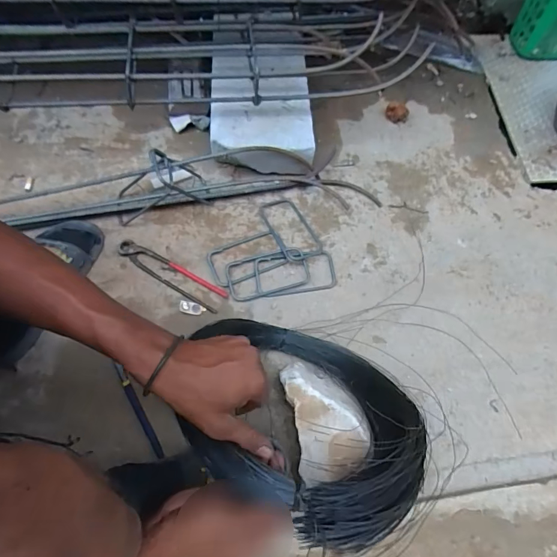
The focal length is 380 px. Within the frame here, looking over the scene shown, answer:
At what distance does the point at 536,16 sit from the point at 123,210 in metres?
1.02

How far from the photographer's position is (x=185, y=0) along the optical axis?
69.1 cm

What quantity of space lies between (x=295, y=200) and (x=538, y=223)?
1.629 ft

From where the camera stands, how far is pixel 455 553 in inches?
21.05

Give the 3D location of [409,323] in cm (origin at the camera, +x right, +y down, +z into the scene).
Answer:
(22.8, 7.8, 67.0)

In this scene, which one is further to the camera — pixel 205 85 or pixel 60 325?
pixel 205 85

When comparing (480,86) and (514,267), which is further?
(480,86)

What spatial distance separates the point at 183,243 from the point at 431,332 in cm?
47.3

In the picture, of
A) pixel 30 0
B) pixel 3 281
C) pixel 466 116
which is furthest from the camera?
pixel 466 116

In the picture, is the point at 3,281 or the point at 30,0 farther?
the point at 30,0

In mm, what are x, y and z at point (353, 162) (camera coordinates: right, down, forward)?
(158, -247, 809)

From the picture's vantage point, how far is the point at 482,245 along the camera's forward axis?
2.448 feet

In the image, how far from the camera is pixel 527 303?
27.49 inches

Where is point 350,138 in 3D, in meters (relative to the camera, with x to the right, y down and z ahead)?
(0.159, -0.310, 0.844)

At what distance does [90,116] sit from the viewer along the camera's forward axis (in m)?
0.81

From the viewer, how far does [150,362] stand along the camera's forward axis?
32.9 centimetres

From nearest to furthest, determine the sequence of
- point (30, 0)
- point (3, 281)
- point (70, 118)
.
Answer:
point (3, 281)
point (30, 0)
point (70, 118)

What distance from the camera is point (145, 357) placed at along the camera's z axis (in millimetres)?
329

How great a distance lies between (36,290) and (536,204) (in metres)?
0.90

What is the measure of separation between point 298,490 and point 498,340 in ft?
1.58

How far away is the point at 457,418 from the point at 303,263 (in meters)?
0.36

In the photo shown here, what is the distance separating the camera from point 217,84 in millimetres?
779

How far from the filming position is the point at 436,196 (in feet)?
2.60
